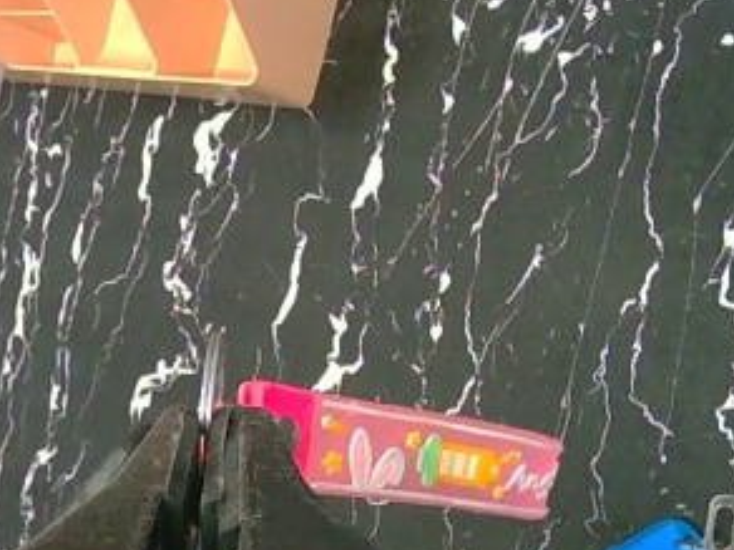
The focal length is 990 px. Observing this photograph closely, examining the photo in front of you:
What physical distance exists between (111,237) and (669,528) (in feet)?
1.247

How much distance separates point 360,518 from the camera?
450 millimetres

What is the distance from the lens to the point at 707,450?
0.359 meters

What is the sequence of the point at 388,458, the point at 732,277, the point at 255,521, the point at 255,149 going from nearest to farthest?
the point at 255,521 → the point at 388,458 → the point at 732,277 → the point at 255,149

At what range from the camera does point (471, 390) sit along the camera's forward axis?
1.391ft

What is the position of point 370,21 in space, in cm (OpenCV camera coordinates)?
(0.1, -12.5, 49.6)

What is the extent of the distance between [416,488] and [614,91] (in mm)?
254

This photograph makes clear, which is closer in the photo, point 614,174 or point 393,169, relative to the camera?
point 614,174

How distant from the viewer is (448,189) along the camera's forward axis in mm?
449

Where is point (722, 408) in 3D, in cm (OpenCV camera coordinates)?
(12.4, 4.7, 35.9)

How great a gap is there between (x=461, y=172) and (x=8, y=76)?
16.01 inches

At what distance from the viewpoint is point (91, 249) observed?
0.617 meters

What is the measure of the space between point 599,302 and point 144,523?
32.1 cm

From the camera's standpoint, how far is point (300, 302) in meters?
0.495

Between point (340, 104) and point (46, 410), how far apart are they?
28.9 centimetres

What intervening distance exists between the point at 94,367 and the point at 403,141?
0.254 m

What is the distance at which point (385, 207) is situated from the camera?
18.48 inches

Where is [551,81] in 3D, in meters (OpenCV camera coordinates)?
(0.076, -0.080, 0.424)

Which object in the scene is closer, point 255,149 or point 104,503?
point 104,503

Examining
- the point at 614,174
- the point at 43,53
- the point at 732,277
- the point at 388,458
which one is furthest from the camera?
the point at 43,53

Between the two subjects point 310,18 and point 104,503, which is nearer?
point 104,503

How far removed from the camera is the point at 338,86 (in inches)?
19.77

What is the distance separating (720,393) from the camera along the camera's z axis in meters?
0.360
